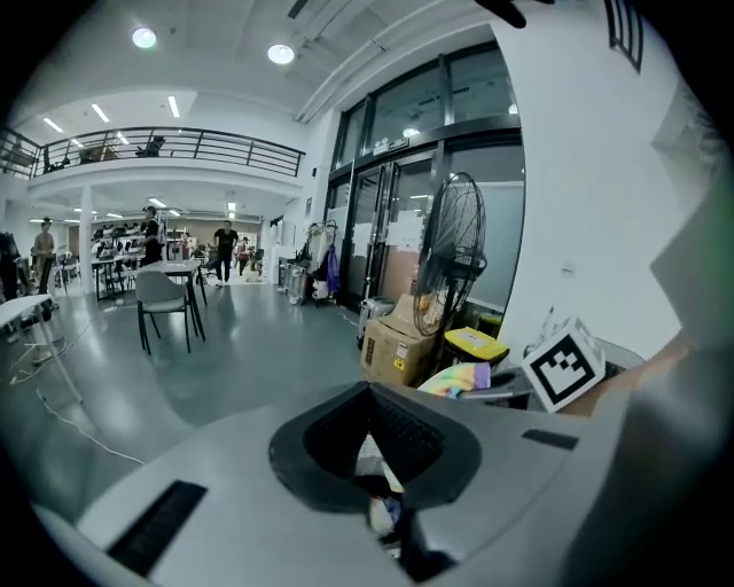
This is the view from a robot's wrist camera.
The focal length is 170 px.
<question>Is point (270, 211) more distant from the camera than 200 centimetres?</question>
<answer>yes</answer>
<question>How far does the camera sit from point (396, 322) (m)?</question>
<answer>1.483 metres</answer>
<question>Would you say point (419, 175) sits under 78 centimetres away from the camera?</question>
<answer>no</answer>
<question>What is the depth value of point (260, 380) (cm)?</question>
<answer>117.1 centimetres</answer>
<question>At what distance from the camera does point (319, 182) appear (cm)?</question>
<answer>335.5 centimetres</answer>
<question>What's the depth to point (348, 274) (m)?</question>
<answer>3.153 metres</answer>
